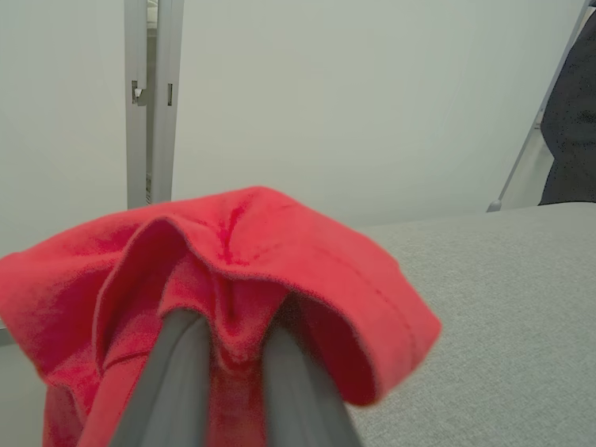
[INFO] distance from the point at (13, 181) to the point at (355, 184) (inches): 27
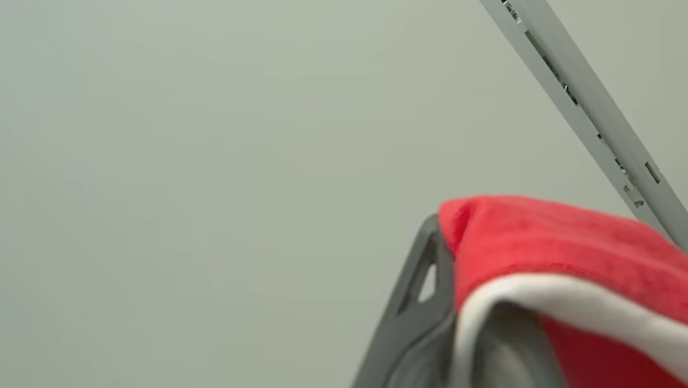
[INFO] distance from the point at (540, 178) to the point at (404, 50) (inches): 9
